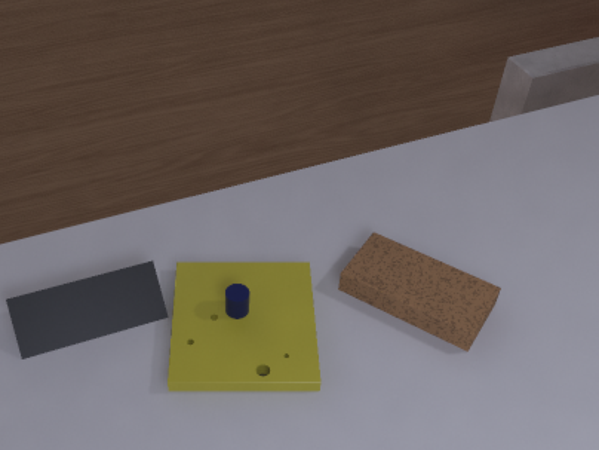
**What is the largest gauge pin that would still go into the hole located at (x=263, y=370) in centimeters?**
1.2cm

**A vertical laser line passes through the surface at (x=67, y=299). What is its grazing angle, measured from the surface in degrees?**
48°

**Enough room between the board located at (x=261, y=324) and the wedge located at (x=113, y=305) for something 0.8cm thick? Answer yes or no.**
no

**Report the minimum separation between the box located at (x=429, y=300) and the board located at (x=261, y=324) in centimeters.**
2.7cm

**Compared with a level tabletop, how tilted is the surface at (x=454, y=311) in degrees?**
0°

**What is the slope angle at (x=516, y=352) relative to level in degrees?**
0°

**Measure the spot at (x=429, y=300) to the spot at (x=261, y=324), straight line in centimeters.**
15.6cm

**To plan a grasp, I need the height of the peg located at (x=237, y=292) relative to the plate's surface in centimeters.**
2.4cm

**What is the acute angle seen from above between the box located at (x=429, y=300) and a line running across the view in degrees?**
31°

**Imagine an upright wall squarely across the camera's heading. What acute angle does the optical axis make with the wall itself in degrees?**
47°

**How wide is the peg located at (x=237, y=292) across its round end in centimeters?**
2.2cm

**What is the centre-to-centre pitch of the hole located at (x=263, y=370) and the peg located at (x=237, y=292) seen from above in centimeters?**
7.2cm

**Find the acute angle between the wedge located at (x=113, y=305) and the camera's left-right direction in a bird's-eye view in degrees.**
25°

